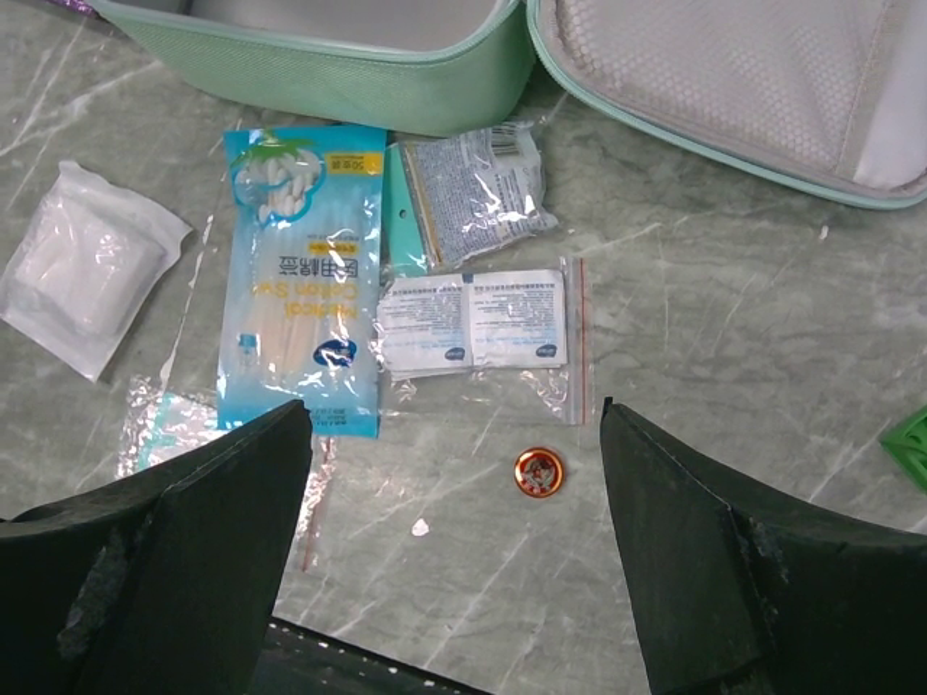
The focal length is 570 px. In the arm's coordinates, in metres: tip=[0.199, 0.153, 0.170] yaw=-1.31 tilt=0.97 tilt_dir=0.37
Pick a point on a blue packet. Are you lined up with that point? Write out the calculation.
Blue packet: at (307, 184)
Where the gripper would land, going straight down: (518, 404)
Gap right in the image ≈ -0.113 m
Gap up in the image ≈ 0.121 m
Image right, in the arm's axes = (cos(yaw), sin(yaw)) = (cos(-1.31), sin(-1.31)) = (0.258, -0.966)
Image up, in the arm's axes = (-sin(yaw), cos(yaw)) = (0.966, 0.258)
Move = gap right * image right + gap up * image up = -0.113 * (0.258, -0.966) + 0.121 * (0.966, 0.258) = (0.088, 0.140) m
Goal = tip + move = (0.199, 0.153) + (0.088, 0.140) = (0.287, 0.293) m
Length of the move = sqrt(0.088^2 + 0.140^2) = 0.165 m
Lined up (within 0.02 m)? 0.165 >= 0.02, so no
